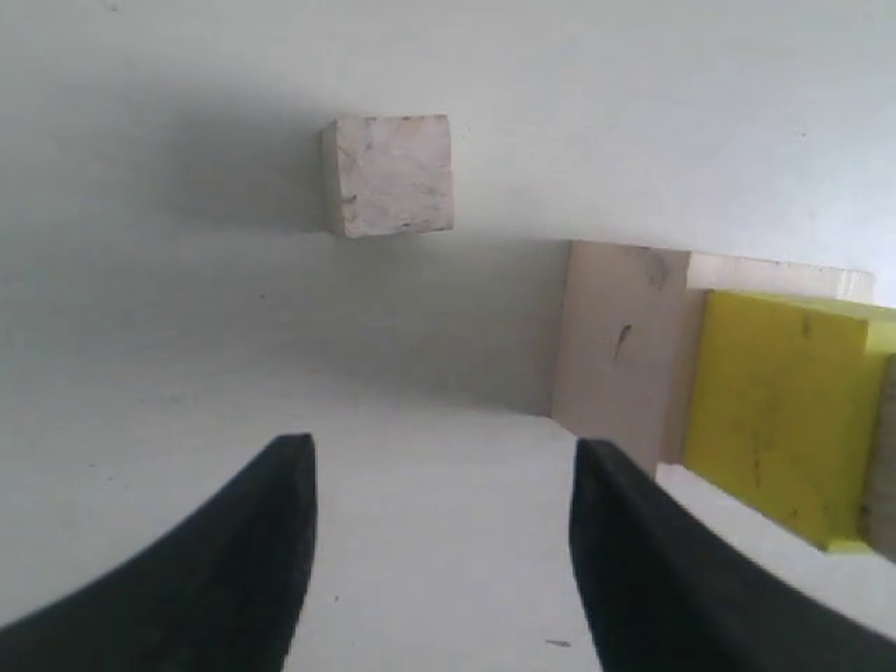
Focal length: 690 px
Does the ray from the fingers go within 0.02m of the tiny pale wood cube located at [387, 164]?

no

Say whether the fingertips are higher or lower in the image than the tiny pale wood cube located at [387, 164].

In the image, the fingertips appear lower than the tiny pale wood cube located at [387, 164].

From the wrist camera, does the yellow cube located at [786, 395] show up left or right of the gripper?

Right, I think.

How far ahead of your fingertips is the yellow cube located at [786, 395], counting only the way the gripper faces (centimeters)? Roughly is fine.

The yellow cube located at [786, 395]: 7cm.

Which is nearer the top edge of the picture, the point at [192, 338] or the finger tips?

The point at [192, 338] is nearer the top of the picture than the finger tips.

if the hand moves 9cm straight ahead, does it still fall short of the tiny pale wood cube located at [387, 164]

yes

